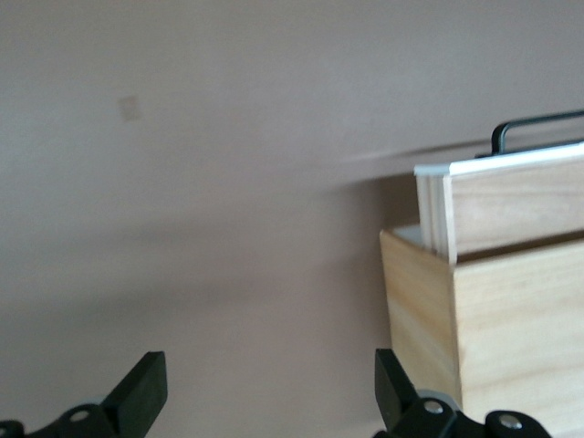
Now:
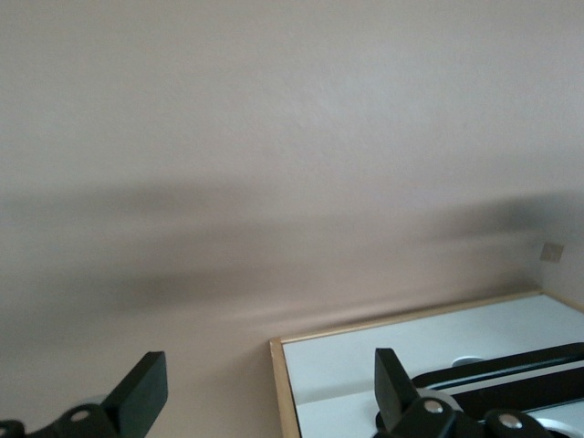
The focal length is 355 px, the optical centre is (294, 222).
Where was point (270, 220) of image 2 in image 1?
[379, 156]
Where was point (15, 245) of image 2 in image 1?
[210, 180]
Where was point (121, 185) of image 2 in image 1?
[280, 135]
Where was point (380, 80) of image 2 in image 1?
[454, 51]
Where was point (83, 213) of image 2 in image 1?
[254, 156]
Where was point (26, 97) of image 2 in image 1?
[222, 77]
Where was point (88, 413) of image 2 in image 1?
on the gripper
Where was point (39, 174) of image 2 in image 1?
[227, 129]
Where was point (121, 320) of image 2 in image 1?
[277, 234]
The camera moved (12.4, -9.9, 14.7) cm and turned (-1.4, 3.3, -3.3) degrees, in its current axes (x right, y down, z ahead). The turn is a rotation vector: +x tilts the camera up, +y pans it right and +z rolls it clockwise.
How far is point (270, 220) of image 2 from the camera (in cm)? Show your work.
Match in image 1: (379, 156)
Lens distortion: small
Without the rotation = (379, 156) rotated by (1.4, -3.3, 3.3) degrees = (362, 152)
Parallax in x = 362 - 270 = 92 px
Pixels from centre = 362 - 294 = 68 px
Depth = (focal length * move right - pixels from centre * move ahead) / parallax = (355 * 12.4 - 68 * 14.7) / 92 = (4402 - 999.6) / 92 = 3402.4 / 92 = 37.0 cm
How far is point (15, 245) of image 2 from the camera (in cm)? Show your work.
Match in image 1: (210, 180)
Lens distortion: small
Without the rotation = (210, 180) rotated by (1.4, -3.3, 3.3) degrees = (191, 165)
Parallax in x = 191 - 15 = 176 px
Pixels from centre = 191 - 294 = -103 px
Depth = (focal length * move right - pixels from centre * move ahead) / parallax = (355 * 12.4 - (-103) * 14.7) / 176 = (4402 - (-1514.1)) / 176 = 5916.1 / 176 = 33.6 cm
